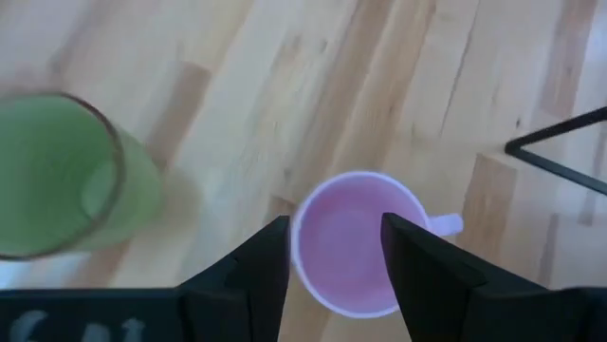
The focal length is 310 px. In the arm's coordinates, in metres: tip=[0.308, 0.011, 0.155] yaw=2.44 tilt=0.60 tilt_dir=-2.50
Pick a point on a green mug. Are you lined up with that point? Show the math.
Green mug: pixel (81, 193)
Where the gripper would land if it went straight down: (290, 238)
Gap right in the picture ≈ -0.165 m
Gap up in the picture ≈ 0.034 m
Picture right, in the arm's axes = (cos(yaw), sin(yaw)) = (cos(2.44), sin(2.44)) = (-0.764, 0.645)
Picture up, in the arm's axes = (-sin(yaw), cos(yaw)) = (-0.645, -0.764)
Move = gap right * picture right + gap up * picture up = -0.165 * (-0.764, 0.645) + 0.034 * (-0.645, -0.764) = (0.104, -0.132) m
New position = tip + move = (0.308, 0.011) + (0.104, -0.132) = (0.412, -0.121) m
Length of the move = sqrt(0.104^2 + (-0.132)^2) = 0.168 m
Lined up (within 0.02 m)? 0.168 >= 0.02, so no
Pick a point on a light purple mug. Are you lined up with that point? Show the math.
Light purple mug: pixel (336, 243)
Where the gripper would land if it went straight down: (290, 238)
Gap right in the picture ≈ 0.037 m
Gap up in the picture ≈ -0.004 m
Picture right, in the arm's axes = (cos(yaw), sin(yaw)) = (cos(2.44), sin(2.44)) = (-0.764, 0.645)
Picture up, in the arm's axes = (-sin(yaw), cos(yaw)) = (-0.645, -0.764)
Move = gap right * picture right + gap up * picture up = 0.037 * (-0.764, 0.645) + (-0.004) * (-0.645, -0.764) = (-0.026, 0.027) m
New position = tip + move = (0.308, 0.011) + (-0.026, 0.027) = (0.282, 0.038) m
Length of the move = sqrt((-0.026)^2 + 0.027^2) = 0.037 m
Lined up (within 0.02 m)? 0.037 >= 0.02, so no
